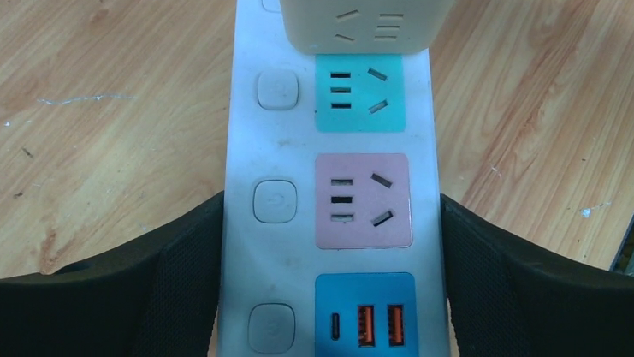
- Ranking the objects by how close they appear to the image's bottom edge, closest first, does the socket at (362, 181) rank above the white power strip?
- No
- If a horizontal line sweeps up the photo from its bottom edge, which would it touch first, the white power strip or the socket?
- The white power strip
